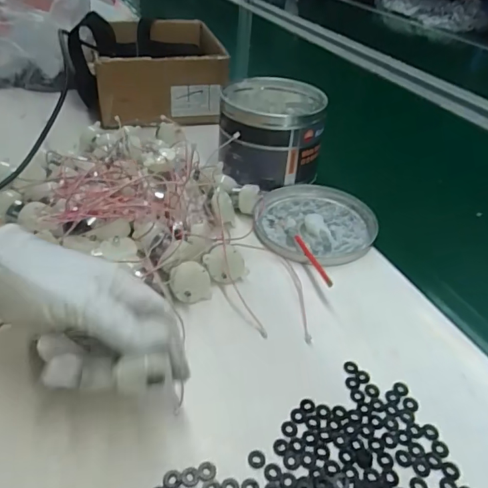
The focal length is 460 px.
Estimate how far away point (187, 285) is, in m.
0.379
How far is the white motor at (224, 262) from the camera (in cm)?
41.1
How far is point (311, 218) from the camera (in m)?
0.496
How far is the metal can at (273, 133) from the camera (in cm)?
57.7
